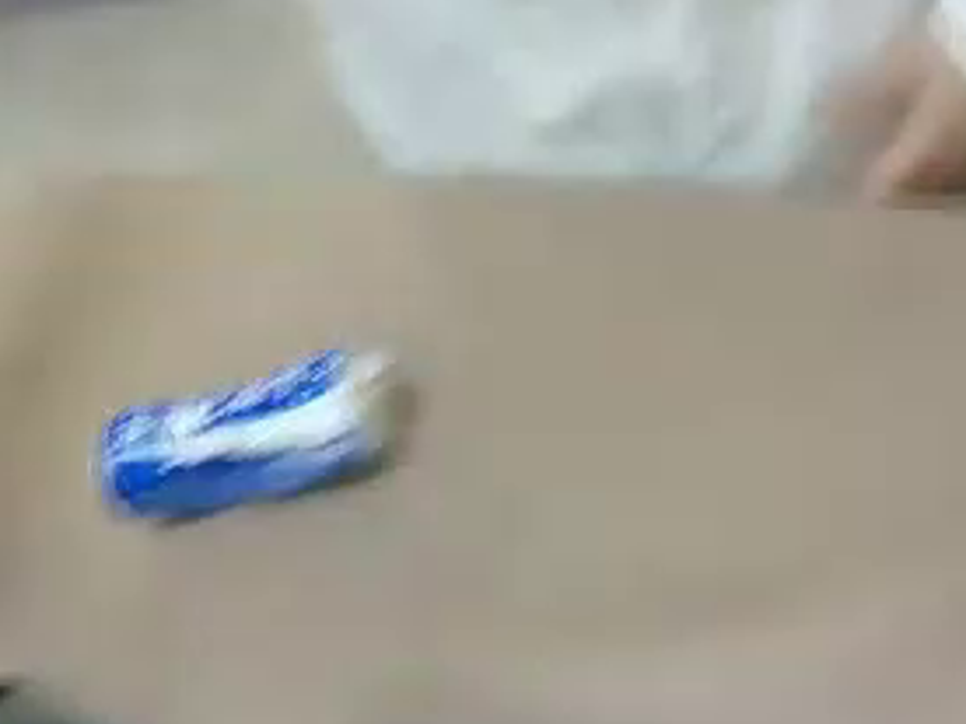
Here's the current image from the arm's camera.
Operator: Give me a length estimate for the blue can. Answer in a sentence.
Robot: That's around 142 mm.
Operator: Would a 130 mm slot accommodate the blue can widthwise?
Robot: yes
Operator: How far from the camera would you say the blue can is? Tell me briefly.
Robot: Approximately 540 mm.
